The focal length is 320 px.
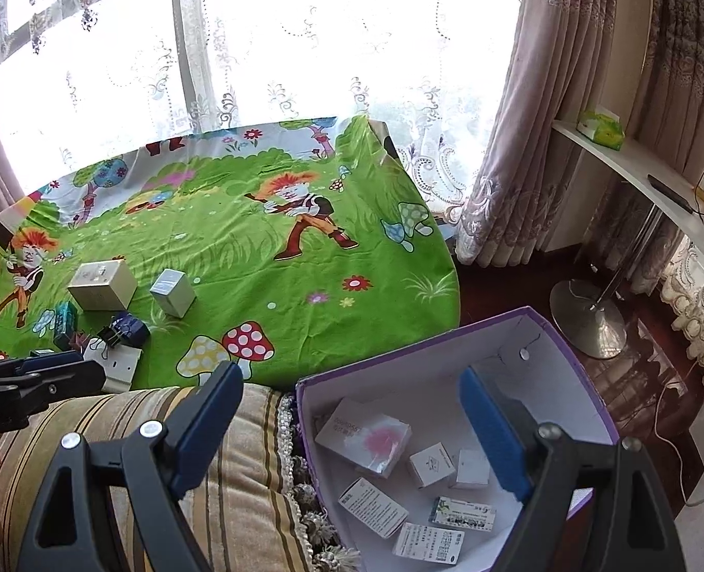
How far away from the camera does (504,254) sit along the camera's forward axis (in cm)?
111.5

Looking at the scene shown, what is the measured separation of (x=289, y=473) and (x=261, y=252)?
309 millimetres

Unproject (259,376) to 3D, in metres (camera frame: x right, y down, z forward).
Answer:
(-0.095, 0.093, 0.308)

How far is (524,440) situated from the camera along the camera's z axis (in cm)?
6.7

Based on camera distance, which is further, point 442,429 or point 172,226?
point 172,226

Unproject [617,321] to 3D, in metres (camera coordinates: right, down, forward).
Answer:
(1.186, 0.171, 1.046)

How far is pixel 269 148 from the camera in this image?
655 mm

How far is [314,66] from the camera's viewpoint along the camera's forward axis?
0.655m

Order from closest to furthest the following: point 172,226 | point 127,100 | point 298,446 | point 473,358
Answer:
point 298,446, point 473,358, point 172,226, point 127,100

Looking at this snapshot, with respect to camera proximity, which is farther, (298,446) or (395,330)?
(395,330)

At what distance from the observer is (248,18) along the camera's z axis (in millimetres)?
526

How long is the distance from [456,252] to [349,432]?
1017 mm

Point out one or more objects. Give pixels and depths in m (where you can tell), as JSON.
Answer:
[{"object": "white shelf", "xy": [642, 173]}, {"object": "striped cushion", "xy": [239, 478], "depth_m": 0.174}, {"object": "green tissue pack", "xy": [602, 129], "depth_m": 0.603}, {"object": "green cartoon-printed cloth", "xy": [255, 287], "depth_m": 0.389}]

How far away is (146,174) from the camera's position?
0.615 metres

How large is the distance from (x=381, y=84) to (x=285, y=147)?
1.090 ft

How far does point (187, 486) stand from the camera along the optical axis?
0.061 meters

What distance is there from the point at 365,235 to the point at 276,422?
295 mm

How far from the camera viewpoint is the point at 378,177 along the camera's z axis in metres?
0.489
